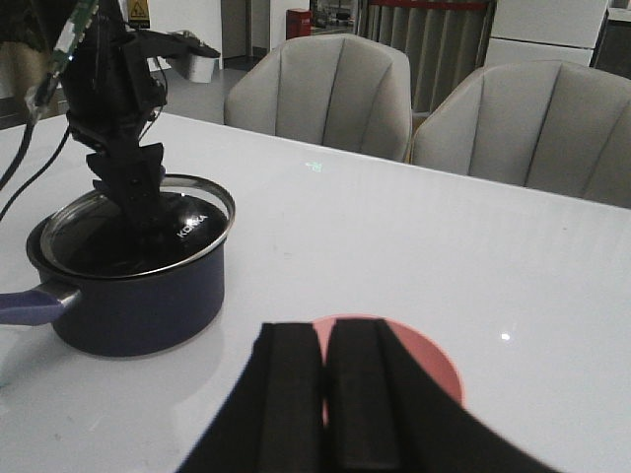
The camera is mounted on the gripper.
Does the point at (x=230, y=123) or the point at (x=188, y=206) sit farther from the camera?

The point at (x=230, y=123).

Depth difference? the point at (x=453, y=315) vs. the point at (x=93, y=33). Report lengths in centimeters.

About 17.3 cm.

How much larger is the depth of the point at (x=244, y=189) than that of the point at (x=564, y=319), in centimeters?

About 24.7 cm.

Compute the depth of the point at (x=524, y=442) in camera coordinates. Report lengths in centimeters.

About 37.4 cm.

What's the length of the vector from the point at (x=453, y=315) to the point at (x=564, y=319), in centimeters?

About 11.8 cm.

